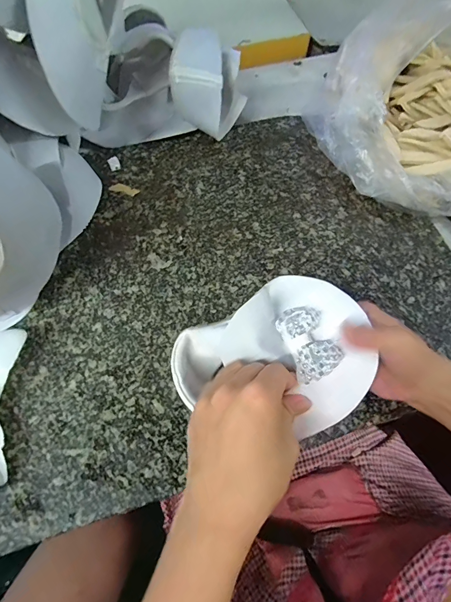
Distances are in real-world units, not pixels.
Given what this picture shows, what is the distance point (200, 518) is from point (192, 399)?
88mm

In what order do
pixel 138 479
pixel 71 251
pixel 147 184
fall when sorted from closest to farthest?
pixel 138 479
pixel 71 251
pixel 147 184

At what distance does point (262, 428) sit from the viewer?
7.17 inches

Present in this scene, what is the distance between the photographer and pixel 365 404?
29.7 centimetres

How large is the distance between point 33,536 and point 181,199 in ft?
1.098

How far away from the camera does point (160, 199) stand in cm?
37.7

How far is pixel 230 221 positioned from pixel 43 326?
220 mm

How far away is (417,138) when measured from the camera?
360mm

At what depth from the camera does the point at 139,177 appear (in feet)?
1.272

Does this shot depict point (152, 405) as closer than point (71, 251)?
Yes

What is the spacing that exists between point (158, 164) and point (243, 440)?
33.6cm

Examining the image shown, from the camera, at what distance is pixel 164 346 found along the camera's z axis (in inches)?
12.24

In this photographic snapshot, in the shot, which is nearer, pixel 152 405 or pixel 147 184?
pixel 152 405

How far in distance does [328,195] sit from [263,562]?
427 millimetres

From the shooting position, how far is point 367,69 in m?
0.305

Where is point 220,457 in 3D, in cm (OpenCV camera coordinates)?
(-0.3, 8.6, 18.2)

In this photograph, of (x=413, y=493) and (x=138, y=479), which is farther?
(x=413, y=493)

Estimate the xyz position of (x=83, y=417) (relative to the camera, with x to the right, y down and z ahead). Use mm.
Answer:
(-122, 100, 284)

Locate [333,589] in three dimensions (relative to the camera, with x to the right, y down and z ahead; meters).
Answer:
(0.095, 0.255, 0.292)

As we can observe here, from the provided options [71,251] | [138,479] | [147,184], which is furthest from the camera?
[147,184]

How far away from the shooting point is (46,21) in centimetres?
24.1

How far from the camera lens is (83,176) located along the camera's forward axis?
35.0 cm

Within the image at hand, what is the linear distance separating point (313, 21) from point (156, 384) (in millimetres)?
694
